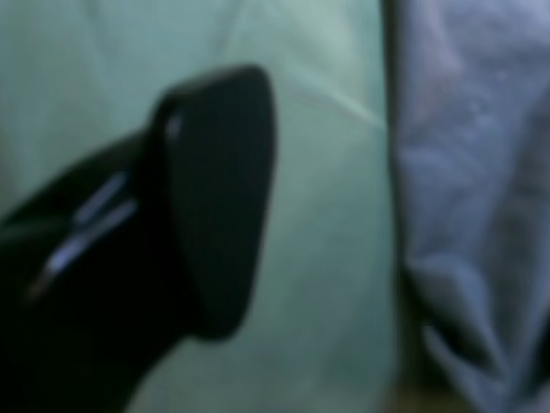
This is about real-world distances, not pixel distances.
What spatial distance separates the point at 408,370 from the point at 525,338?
0.045 m

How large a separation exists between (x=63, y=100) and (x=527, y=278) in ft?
0.553

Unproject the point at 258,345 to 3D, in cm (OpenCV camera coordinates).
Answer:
(-0.3, 4.4, 22.2)

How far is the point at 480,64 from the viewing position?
10.59 inches

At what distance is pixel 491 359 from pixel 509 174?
75mm

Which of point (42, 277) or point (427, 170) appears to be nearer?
point (42, 277)

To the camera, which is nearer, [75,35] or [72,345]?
[72,345]

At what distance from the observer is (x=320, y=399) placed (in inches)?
8.85

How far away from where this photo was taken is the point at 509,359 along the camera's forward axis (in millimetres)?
231

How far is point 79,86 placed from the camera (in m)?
0.222

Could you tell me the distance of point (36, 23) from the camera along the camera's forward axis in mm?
221

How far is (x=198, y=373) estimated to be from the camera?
0.709 feet

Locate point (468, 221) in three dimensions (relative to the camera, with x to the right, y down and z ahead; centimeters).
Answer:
(7.5, 0.7, 24.9)

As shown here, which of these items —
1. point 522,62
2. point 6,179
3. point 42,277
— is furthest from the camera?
point 522,62

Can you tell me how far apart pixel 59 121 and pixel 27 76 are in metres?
0.016

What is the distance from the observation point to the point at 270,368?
22.2 centimetres

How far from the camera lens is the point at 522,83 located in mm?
270

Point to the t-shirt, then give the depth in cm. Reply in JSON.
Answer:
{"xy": [513, 9], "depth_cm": 27.9}
